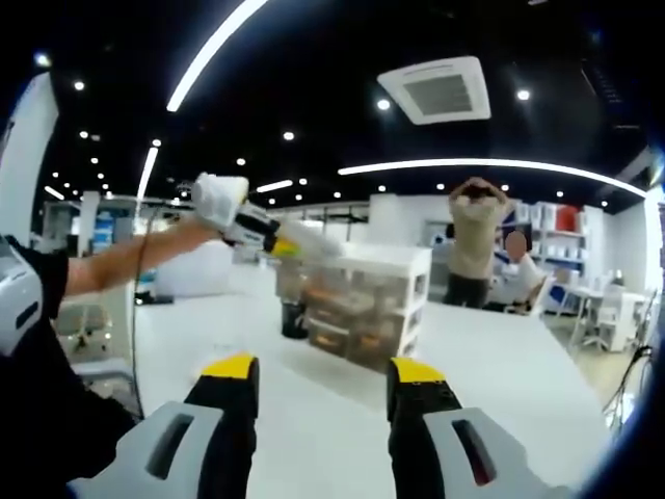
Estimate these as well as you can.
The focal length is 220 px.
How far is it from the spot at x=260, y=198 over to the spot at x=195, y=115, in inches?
128.5
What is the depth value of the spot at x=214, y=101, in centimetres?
202.4
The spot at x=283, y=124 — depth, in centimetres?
272.7
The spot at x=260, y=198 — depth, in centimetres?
548.5
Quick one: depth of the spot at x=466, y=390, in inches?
11.7
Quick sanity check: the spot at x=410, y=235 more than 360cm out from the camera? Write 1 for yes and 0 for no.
1
